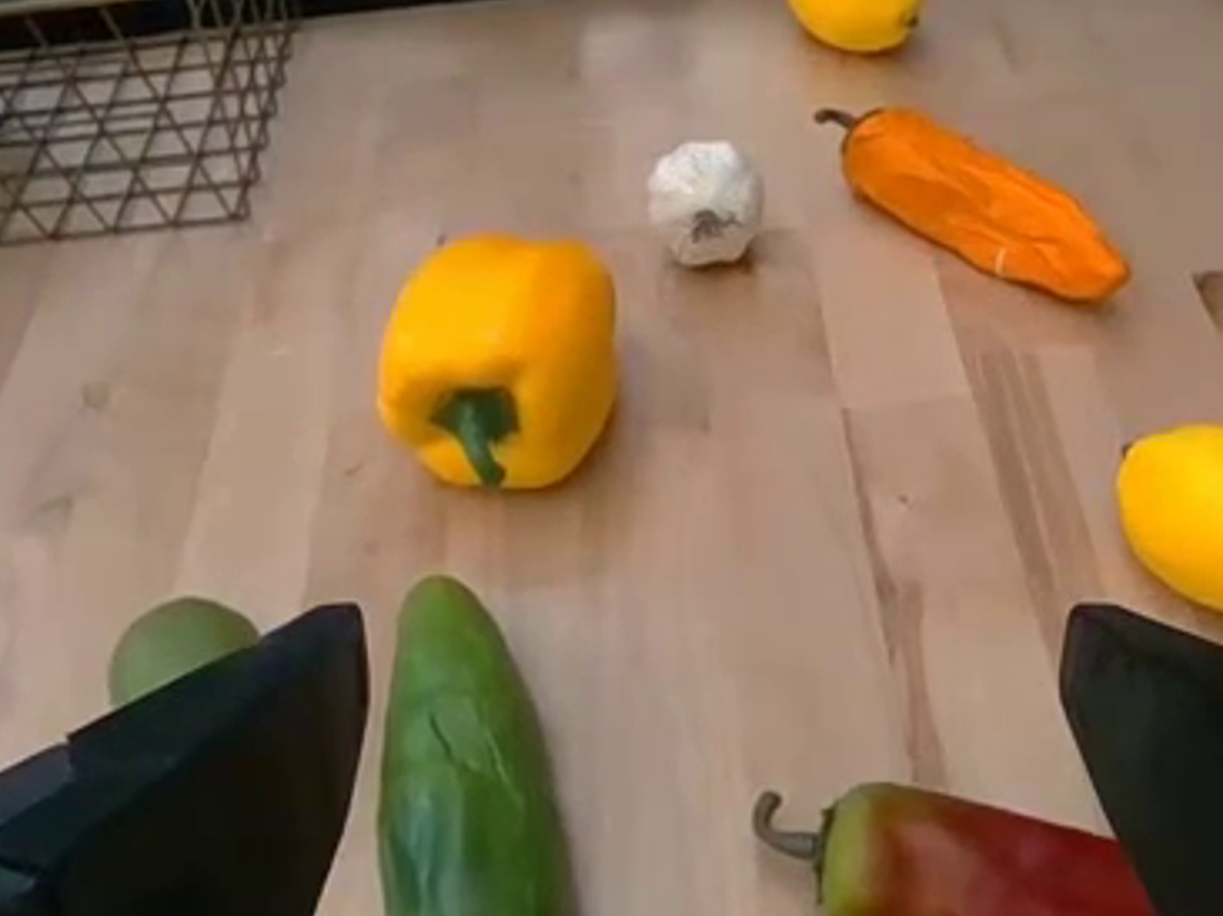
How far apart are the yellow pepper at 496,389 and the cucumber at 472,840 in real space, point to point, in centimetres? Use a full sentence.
The vector from the yellow pepper at 496,389 to the cucumber at 472,840 has a length of 13.6 centimeters.
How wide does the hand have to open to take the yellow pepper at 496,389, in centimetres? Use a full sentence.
Side to side, the width of the yellow pepper at 496,389 is about 7.6 centimeters.
